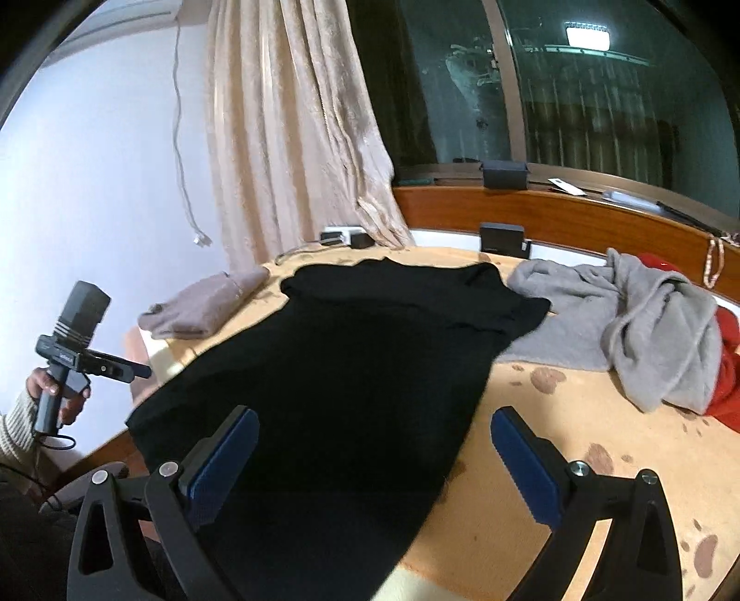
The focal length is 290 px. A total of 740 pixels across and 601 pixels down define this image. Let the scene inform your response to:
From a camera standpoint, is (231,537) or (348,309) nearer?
(231,537)

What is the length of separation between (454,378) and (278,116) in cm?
92.4

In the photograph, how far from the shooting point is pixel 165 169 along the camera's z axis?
87.2 cm

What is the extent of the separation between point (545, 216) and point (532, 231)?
0.163 feet

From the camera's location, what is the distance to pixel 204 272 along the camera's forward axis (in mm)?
1173

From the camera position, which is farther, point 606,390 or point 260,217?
point 260,217

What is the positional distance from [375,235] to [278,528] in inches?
27.42

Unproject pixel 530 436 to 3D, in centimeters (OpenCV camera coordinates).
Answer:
(5.2, 3.7, 7.9)

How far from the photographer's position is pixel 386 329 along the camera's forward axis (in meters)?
0.36

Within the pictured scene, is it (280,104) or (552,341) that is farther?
(280,104)

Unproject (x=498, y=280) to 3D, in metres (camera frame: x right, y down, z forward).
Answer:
(0.210, -0.077, 0.449)

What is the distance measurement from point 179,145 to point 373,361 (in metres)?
1.35

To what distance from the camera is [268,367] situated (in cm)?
31.7

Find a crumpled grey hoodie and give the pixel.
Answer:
(648, 333)

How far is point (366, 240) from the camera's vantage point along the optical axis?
2.515 feet

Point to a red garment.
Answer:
(726,370)

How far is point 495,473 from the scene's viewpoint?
0.585ft

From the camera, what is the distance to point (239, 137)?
86.2cm

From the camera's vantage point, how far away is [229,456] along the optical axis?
0.08 metres
